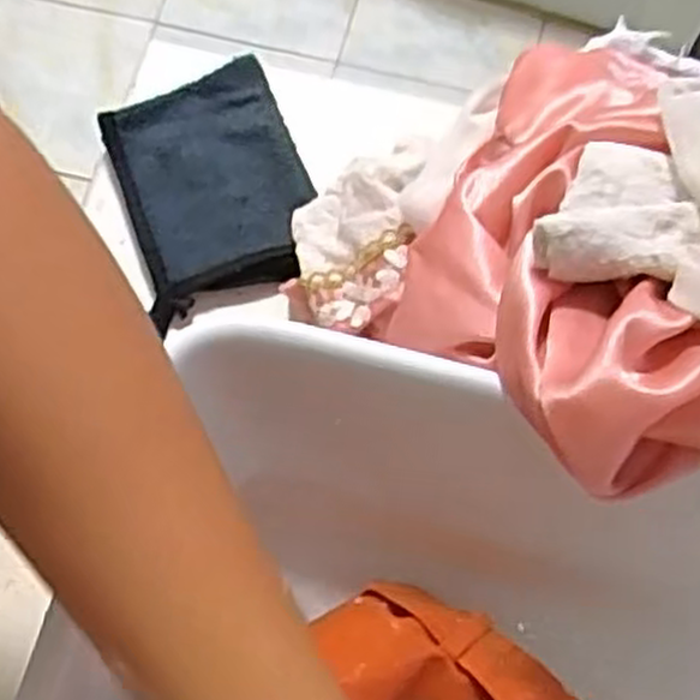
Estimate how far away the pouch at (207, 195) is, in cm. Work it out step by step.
Edges: (194, 81), (279, 286)
Physical size ≈ 11.8 cm
Size in pixels = sqrt((279 - 194)^2 + (286 - 81)^2) = 222 px
Focal length ≈ 930 px
Distance from the camera = focal length * physical size / size in pixels = 930 * 11.8 / 222 = 49.4 cm
